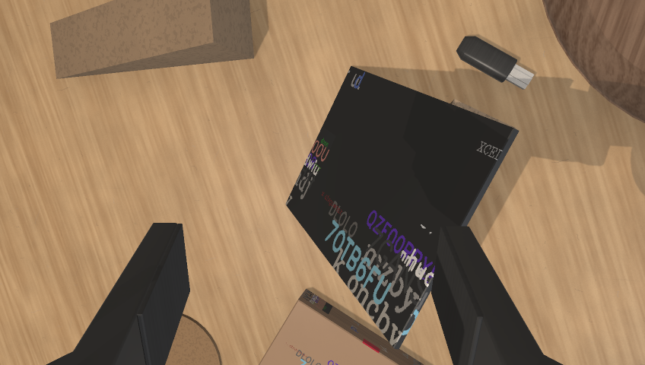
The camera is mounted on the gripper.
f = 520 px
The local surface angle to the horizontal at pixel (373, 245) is 55°.
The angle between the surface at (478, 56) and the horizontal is 2°.
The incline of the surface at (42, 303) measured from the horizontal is 0°.
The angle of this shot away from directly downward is 13°.
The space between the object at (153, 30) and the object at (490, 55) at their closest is 15.4 centimetres.
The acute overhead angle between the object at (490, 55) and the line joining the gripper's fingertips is 30°.
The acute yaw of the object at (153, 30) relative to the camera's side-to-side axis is 4°.
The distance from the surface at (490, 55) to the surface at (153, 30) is 23.6 centimetres.
